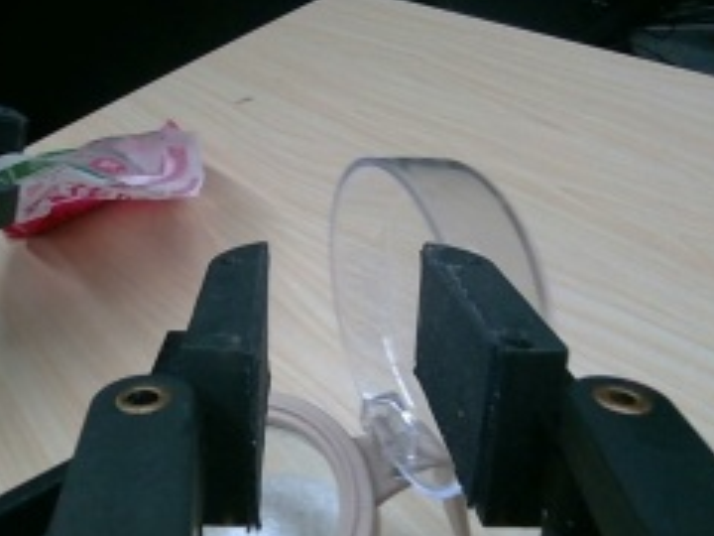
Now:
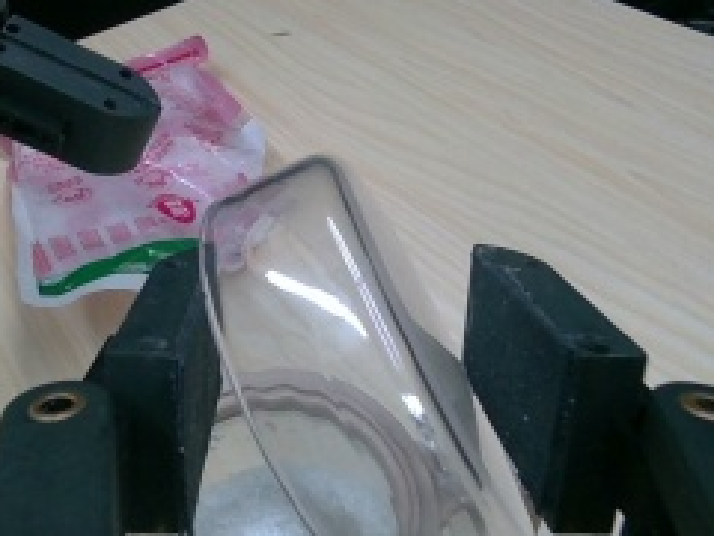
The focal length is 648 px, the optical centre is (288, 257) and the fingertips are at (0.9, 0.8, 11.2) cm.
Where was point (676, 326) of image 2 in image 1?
[604, 318]
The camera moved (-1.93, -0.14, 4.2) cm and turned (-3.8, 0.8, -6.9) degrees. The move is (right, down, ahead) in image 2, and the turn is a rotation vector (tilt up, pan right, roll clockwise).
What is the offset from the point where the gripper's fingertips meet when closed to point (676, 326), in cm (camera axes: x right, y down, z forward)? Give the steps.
Match in image 1: (604, 318)
Lens distortion: small
With the camera's turn undone = (604, 318) rotated by (3.8, -0.8, 6.9) degrees = (584, 311)
Shift in x = 584 − 676 = -92 px
Pixels from centre = 584 − 288 = 296 px
Depth = (focal length × move right − pixels from centre × move ahead) / shift = (648 × (-1.93) − 296 × 4.2) / (-92) = (-1250.64 − 1243.2) / (-92) = -2493.84 / (-92) = 27.1 cm
Right of the camera ≈ 16.4 cm
Down from the camera ≈ 2.9 cm
Offset = (right, down, depth) − fingertips = (16.4, 2.9, 27.1) − (0.9, 0.8, 11.2) = (15.5, 2.1, 15.9) cm
Between the fingers? no
